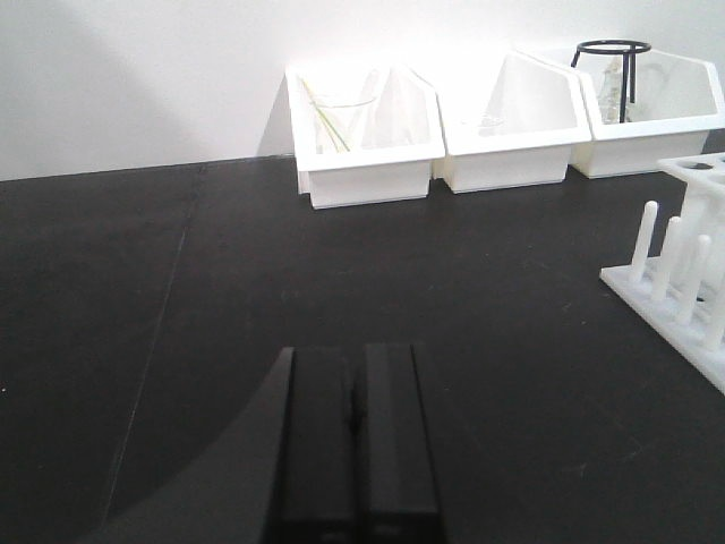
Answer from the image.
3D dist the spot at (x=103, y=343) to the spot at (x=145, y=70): 43.5 cm
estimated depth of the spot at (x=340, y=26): 73.1 cm
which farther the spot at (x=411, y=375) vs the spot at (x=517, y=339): the spot at (x=517, y=339)
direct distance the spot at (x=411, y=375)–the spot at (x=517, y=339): 31.8 cm
